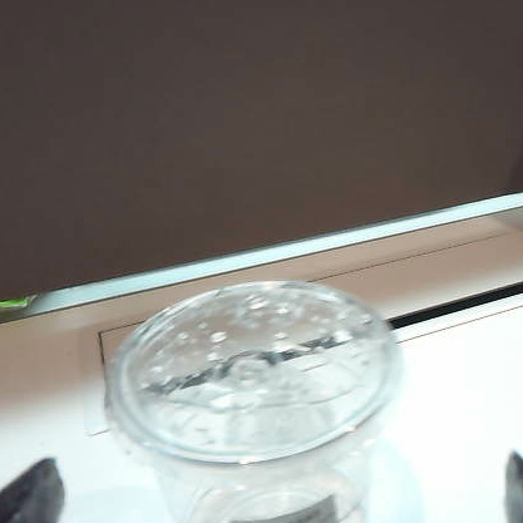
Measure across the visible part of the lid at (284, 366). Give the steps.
Actual size ≈ 9.1 cm
Edge pixels: (108, 396), (397, 348)
Apparent size = √((397 - 108)² + (396 - 348)²) = 293 px
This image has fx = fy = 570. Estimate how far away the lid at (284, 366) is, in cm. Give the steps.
Depth = focal length × actual size / apparent size = 570 × 9.1 / 293 = 17.7 cm
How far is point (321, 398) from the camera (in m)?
0.170
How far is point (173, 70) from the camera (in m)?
0.392
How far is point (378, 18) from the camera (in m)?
0.436
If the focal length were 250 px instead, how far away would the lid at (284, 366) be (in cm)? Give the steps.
Depth = focal length × actual size / apparent size = 250 × 9.1 / 293 = 7.8 cm
